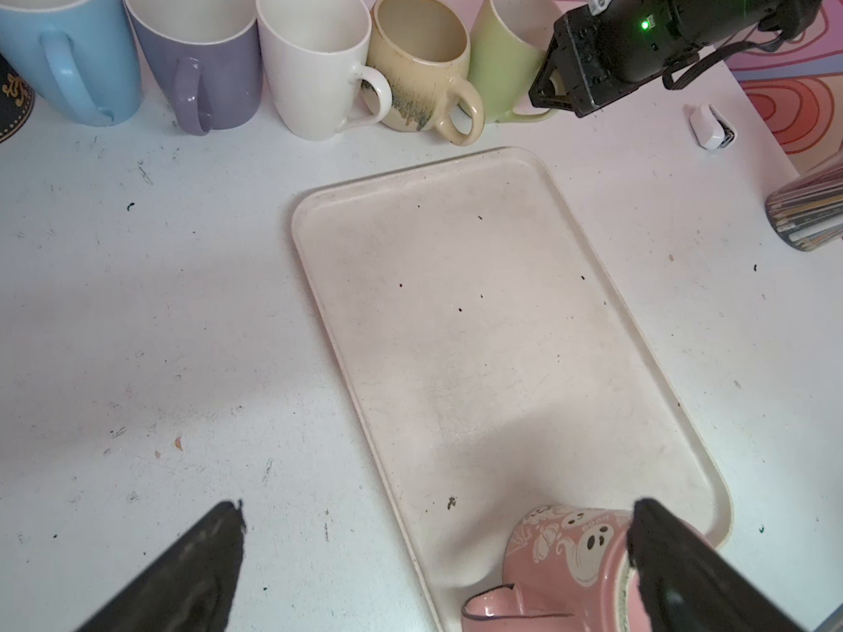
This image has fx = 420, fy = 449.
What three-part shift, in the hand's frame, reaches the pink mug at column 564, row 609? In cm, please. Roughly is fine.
right 7, down 15, forward 6
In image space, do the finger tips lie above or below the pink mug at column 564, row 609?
above
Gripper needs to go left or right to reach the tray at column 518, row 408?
right
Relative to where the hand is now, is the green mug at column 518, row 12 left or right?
right
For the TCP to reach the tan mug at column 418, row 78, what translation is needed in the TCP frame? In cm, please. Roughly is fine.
left 1, up 8, forward 32
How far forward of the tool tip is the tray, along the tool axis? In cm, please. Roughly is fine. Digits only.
20
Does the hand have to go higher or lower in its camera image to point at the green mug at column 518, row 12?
up
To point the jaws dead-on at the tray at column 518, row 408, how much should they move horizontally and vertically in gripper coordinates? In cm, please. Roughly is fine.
right 7, down 15
